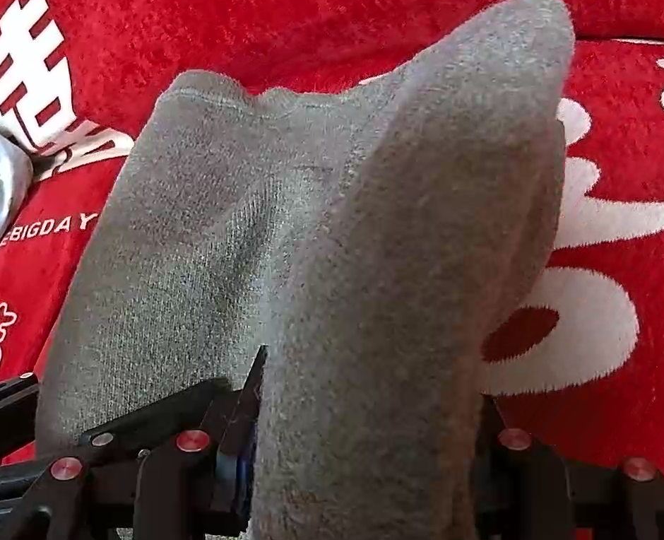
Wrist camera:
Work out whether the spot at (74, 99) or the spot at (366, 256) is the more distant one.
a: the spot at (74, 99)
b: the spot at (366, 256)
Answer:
a
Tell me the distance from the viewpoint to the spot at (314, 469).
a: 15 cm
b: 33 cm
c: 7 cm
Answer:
c
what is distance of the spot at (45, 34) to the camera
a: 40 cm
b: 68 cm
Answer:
a
